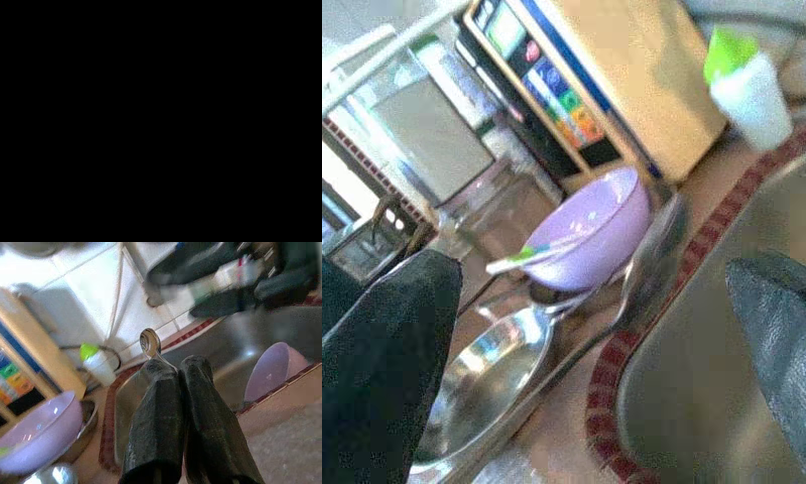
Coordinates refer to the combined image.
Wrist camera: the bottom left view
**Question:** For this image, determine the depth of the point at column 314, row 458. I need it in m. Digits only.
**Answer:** 0.131

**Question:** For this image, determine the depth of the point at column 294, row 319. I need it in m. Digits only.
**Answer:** 0.389

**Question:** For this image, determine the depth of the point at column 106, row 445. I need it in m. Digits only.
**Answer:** 0.285

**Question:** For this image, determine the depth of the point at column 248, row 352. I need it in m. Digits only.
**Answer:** 0.527

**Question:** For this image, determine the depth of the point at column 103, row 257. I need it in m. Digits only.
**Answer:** 0.504

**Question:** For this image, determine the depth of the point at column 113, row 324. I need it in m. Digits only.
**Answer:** 0.543

